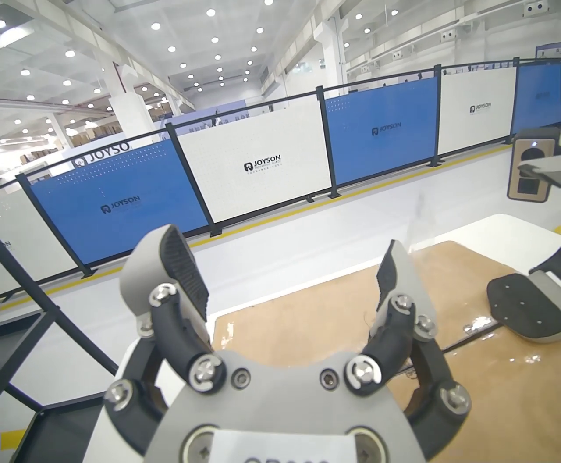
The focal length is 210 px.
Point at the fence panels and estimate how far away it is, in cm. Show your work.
Location: (254, 175)
Endpoints: (196, 181), (324, 141)
Apparent size = sqrt((324 - 196)^2 + (181 - 141)^2) = 134 px
Actual size: about 148.6 cm
Distance from the camera = focal length * actual size / apparent size = 210 * 148.6 / 134 = 232.9 cm
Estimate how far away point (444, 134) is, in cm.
261.1
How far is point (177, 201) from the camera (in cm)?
221.7
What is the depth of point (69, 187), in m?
1.900
